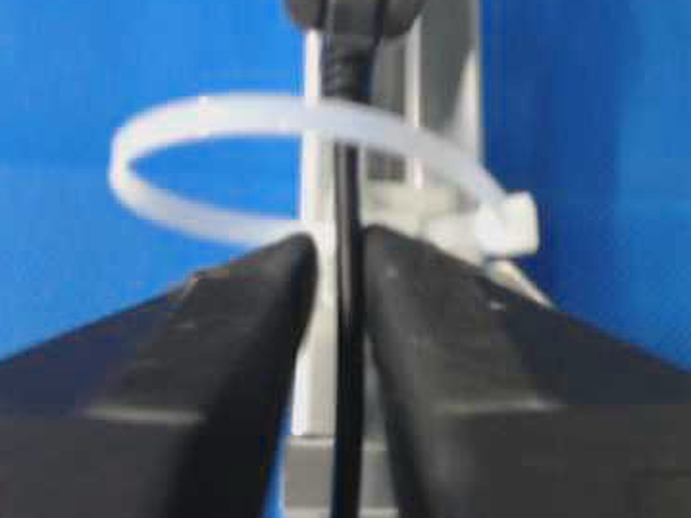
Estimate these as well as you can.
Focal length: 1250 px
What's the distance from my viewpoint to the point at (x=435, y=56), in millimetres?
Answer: 211 millimetres
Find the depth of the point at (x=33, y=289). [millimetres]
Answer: 223 millimetres
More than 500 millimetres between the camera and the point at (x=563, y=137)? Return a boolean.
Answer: False
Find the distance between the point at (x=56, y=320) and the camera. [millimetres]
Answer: 221 millimetres
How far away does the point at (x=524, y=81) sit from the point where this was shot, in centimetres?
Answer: 23.8 centimetres
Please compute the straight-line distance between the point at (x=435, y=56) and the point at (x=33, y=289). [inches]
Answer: 3.2 inches
